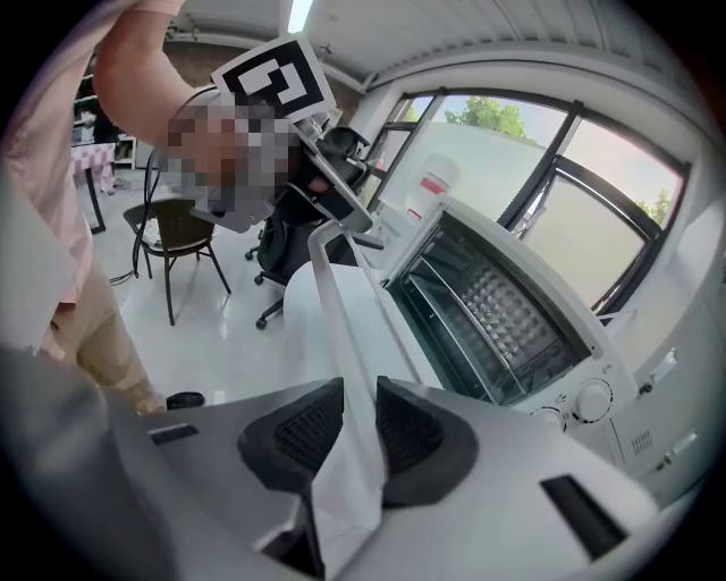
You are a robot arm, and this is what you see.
Prompt: How far back from the lens is the spot at pixel (303, 149)? Reply in plain English.
Response: Close to 10 centimetres.

Prompt: Is it the spot at pixel (425, 156) or the spot at pixel (304, 283) that's farther from the camera? Reply in plain English.
Response: I think the spot at pixel (425, 156).

Prompt: How far away from the viewer does the spot at pixel (471, 169) sit? Reply in plain English.
Response: Its depth is about 117 centimetres.

Prompt: Determine whether the spot at pixel (229, 302) is positioned at a distance of less than 200 centimetres from the camera.
Response: Yes.

Prompt: What distance separates the spot at pixel (229, 302) from the spot at pixel (471, 169)? Reply in plain English.
Response: I get 214 centimetres.

Prompt: Give the depth of the spot at pixel (399, 166) relative to the camera. Reply in plain English.
Response: Roughly 193 centimetres.

Prompt: Can you tell how far the spot at pixel (414, 300) is from the camera? Reply in plain English.
Response: Close to 40 centimetres.

